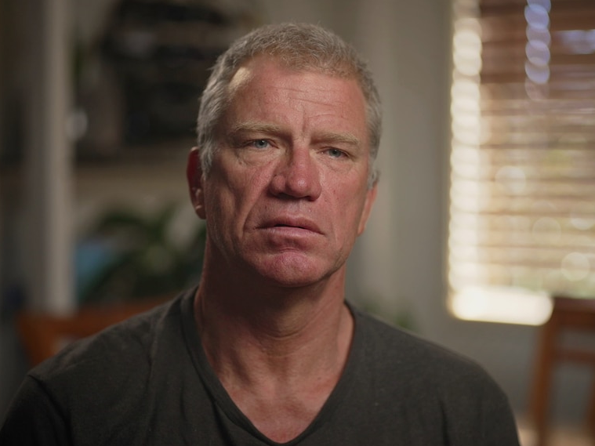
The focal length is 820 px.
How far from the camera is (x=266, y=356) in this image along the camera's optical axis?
1.10m

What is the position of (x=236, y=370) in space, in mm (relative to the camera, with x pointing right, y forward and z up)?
(-83, 1105, -199)

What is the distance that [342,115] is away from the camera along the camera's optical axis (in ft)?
3.47

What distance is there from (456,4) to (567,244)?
976 millimetres

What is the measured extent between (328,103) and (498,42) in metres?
2.06

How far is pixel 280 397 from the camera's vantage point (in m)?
1.11

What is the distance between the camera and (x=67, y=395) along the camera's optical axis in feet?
3.47

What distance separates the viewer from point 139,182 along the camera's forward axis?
3.11 m

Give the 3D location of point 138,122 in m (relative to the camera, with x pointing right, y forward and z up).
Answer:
(-0.59, 3.01, 0.37)

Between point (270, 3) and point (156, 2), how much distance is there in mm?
618

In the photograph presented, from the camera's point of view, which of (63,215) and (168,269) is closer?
(63,215)

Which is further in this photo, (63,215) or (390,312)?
(390,312)

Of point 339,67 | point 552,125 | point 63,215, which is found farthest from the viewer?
point 552,125

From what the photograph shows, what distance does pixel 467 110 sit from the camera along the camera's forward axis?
3048mm

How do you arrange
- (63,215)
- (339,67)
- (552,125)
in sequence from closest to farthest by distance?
(339,67) → (63,215) → (552,125)

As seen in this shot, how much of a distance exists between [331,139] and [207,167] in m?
0.18

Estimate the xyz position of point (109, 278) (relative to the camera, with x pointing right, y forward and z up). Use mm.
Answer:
(-658, 2856, -195)

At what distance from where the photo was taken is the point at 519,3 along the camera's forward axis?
2.88 metres

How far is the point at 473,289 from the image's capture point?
3.10 metres

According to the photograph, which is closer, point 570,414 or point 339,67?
point 339,67

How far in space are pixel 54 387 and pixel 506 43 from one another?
230 cm

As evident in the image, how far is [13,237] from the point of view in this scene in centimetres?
283

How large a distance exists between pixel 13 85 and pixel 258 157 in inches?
79.0
